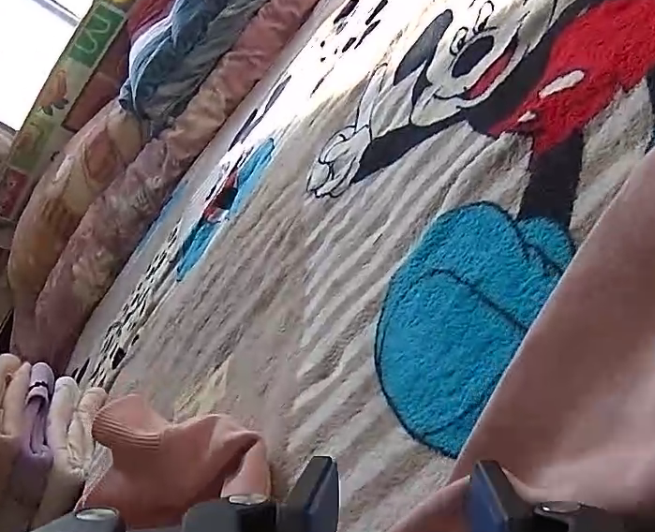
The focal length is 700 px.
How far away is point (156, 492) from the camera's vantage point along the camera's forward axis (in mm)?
291

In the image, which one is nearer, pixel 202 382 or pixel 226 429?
pixel 226 429

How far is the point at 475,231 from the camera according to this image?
235 millimetres

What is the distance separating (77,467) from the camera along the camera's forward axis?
1.972ft

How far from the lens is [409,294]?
0.254 m

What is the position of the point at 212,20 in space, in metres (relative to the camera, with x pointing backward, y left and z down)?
(-1.214, 0.217, -0.449)

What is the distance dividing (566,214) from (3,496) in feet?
1.886

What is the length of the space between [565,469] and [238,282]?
0.372m

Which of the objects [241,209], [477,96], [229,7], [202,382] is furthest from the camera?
[229,7]

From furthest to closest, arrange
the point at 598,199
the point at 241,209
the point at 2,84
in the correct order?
the point at 2,84 > the point at 241,209 > the point at 598,199

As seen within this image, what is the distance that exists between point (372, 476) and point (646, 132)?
0.131 meters

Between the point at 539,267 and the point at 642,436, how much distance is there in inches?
3.69

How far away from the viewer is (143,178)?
1.333m

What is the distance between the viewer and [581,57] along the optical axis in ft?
0.786

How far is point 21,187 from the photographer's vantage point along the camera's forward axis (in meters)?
1.810

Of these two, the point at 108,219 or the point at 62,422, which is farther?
the point at 108,219

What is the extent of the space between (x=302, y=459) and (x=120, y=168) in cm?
126.3

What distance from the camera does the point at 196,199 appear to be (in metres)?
0.972

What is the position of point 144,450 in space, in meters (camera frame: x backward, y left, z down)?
(-0.287, 0.080, 0.078)

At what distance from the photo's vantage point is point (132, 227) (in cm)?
136.6

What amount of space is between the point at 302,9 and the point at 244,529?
1.158 meters

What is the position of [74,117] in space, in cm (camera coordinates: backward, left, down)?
(-174.1, 67.5, -39.6)

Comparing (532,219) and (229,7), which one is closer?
(532,219)
